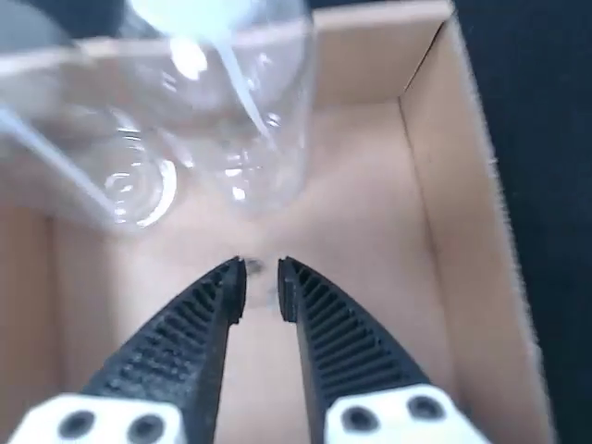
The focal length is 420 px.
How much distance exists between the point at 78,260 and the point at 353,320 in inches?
4.55

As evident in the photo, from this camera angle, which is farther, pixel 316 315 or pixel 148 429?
pixel 316 315

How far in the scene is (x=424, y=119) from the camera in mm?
157

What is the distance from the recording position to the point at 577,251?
16.1cm

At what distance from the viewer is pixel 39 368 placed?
0.456 feet

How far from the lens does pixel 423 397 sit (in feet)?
0.264

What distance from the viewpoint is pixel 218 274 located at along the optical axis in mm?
121

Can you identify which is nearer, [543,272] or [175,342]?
[175,342]

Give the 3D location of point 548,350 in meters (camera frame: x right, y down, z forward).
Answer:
(0.095, 0.049, 0.156)

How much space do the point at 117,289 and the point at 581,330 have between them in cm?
17.5

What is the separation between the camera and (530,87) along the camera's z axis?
17.5cm

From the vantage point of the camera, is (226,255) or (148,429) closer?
(148,429)

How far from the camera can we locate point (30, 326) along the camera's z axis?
0.138m

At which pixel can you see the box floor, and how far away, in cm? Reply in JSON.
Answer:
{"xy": [370, 232], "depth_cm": 16.6}

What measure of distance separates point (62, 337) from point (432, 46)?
0.169 meters

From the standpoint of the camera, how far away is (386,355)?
93mm

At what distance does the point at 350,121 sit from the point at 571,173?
90 mm

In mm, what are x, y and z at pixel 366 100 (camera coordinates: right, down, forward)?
(32, -48, 174)
